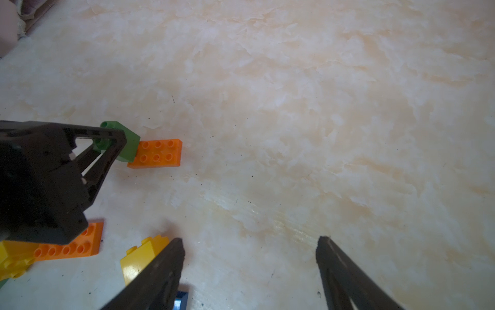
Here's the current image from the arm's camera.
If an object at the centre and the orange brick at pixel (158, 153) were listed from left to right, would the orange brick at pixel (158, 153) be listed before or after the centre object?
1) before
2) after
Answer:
1)
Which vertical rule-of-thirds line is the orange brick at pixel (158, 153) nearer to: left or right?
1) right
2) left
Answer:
2)
